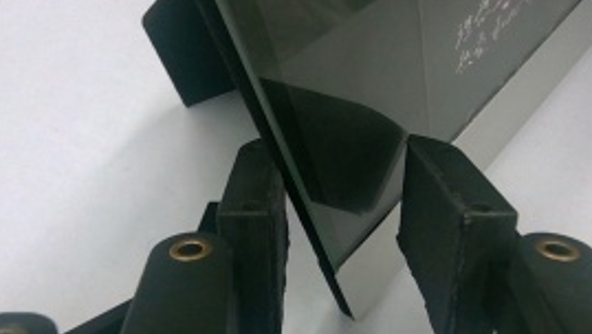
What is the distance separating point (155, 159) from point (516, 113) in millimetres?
117

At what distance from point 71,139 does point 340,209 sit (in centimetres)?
11.7

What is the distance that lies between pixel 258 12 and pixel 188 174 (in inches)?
3.91

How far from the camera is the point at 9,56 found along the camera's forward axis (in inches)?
7.63

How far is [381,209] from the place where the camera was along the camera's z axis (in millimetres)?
102

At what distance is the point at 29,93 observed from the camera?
183mm

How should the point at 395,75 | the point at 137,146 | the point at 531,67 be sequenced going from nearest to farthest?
the point at 395,75, the point at 531,67, the point at 137,146

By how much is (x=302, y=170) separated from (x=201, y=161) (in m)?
0.084

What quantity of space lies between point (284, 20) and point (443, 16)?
39 millimetres

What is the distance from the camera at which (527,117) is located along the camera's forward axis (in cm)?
15.4

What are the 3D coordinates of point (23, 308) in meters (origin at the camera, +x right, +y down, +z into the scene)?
(-0.079, 0.041, 0.138)

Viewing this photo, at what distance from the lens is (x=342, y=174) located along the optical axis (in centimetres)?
8.9

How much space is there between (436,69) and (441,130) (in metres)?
0.017

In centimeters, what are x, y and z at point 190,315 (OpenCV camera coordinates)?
(-1.3, 1.9, 6.0)

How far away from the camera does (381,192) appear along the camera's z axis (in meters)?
0.100

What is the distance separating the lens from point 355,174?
0.091 metres

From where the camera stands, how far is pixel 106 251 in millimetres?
145

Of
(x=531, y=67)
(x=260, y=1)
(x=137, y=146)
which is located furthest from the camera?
(x=137, y=146)

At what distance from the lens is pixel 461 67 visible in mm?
104

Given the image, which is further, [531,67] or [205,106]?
[205,106]

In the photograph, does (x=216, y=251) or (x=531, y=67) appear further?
(x=531, y=67)

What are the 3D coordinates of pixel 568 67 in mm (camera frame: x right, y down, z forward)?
(94, -34, 162)

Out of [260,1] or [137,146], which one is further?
[137,146]
